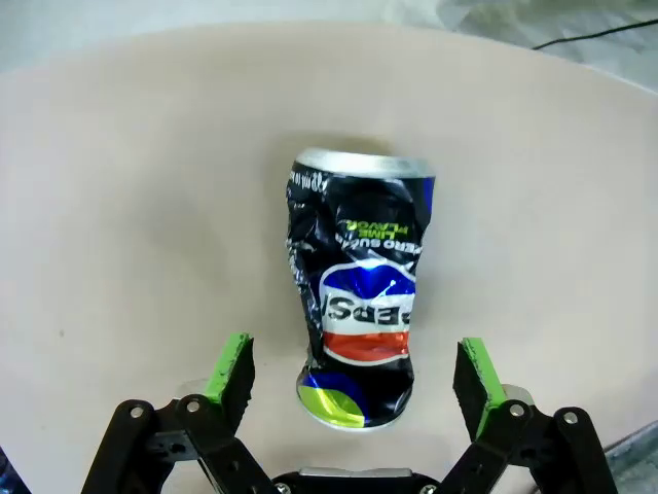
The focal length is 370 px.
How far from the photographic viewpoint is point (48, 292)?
0.531 feet

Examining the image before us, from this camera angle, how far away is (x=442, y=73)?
0.15 meters

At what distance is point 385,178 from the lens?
117 mm

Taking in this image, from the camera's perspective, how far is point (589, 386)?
0.720ft

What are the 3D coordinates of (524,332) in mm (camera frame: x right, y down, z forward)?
(115, 47, 194)

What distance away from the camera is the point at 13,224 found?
5.85 inches

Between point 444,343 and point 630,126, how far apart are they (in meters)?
0.17

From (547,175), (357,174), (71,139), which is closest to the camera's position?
(357,174)

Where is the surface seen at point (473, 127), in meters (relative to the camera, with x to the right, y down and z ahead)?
(0.066, -0.057, 0.156)

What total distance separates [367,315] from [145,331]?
117mm

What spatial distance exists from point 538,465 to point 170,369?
176 millimetres

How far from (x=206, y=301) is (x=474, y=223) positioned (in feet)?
0.44

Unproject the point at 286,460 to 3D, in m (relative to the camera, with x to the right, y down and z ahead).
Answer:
(-0.027, 0.130, 0.209)

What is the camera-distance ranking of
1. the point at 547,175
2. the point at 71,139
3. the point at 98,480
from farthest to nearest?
the point at 547,175 > the point at 71,139 > the point at 98,480

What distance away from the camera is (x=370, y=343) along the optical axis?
13.6cm

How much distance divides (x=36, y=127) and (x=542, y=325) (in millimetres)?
296

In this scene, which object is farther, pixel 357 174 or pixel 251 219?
pixel 251 219

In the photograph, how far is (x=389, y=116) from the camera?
15.2 centimetres

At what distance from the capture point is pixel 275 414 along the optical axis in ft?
0.64

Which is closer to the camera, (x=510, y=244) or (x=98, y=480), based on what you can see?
(x=98, y=480)

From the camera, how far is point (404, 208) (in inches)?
4.76

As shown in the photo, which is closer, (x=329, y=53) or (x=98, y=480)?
(x=98, y=480)

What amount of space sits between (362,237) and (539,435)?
3.30 inches
